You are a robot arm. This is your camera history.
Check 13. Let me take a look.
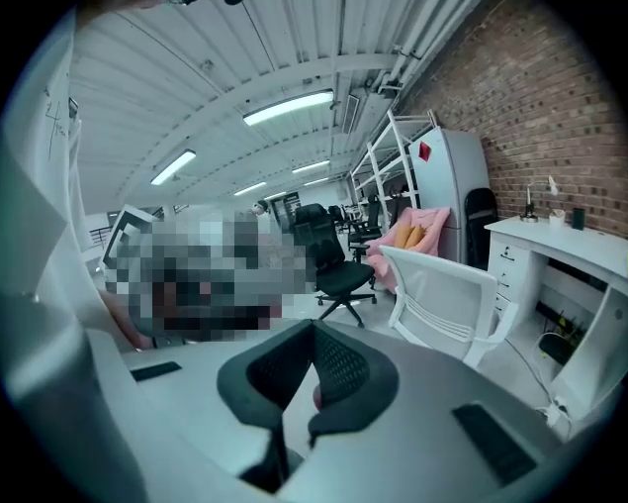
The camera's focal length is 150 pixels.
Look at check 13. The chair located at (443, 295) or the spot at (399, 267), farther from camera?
The spot at (399, 267), by depth.
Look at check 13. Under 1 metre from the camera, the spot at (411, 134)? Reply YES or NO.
NO
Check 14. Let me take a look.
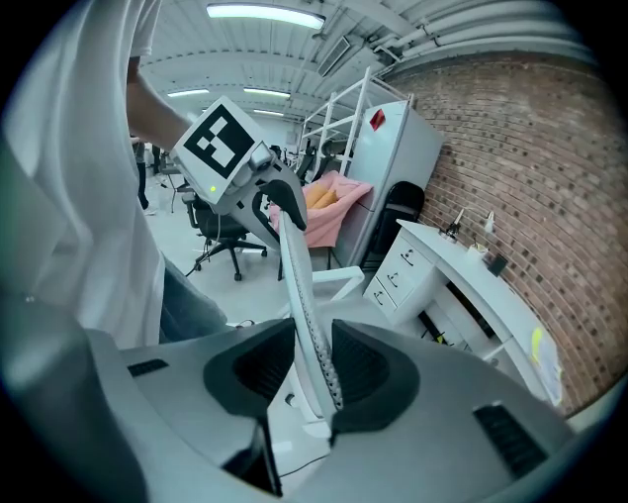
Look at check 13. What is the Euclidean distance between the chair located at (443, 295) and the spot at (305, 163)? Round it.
The distance is about 5.2 metres.
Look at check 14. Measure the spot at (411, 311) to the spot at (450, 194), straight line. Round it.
Straight line: 1.0 metres.
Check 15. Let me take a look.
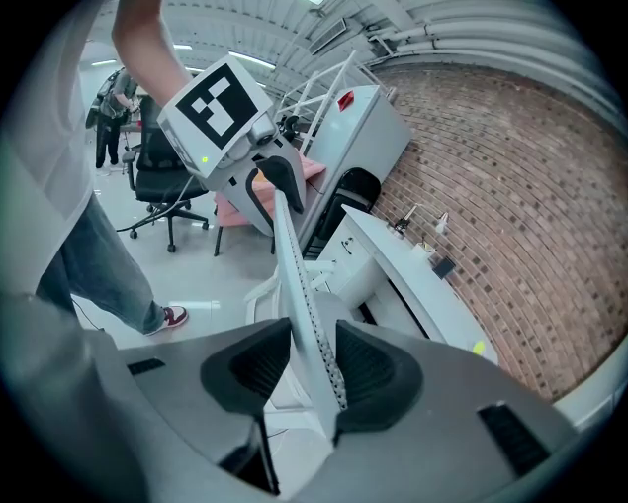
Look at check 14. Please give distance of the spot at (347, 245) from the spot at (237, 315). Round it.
~1.1 metres
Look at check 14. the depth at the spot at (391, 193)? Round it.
Maybe 1.0 metres.
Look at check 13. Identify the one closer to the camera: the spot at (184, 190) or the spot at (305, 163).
The spot at (184, 190), by the look of it.
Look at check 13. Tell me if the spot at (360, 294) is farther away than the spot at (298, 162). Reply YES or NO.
NO
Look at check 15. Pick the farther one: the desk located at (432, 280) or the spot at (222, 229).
The spot at (222, 229).
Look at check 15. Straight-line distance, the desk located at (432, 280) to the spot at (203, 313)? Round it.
I'd say 1.3 metres.
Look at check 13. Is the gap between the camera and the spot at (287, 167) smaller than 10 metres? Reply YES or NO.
YES
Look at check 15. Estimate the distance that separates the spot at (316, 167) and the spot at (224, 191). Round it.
About 1.0 metres, straight-line.
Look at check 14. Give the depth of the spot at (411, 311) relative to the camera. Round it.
It's 1.0 metres away.
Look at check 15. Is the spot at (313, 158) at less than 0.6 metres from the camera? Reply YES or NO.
NO
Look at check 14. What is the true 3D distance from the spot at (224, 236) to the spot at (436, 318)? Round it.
Somewhere around 1.8 metres.
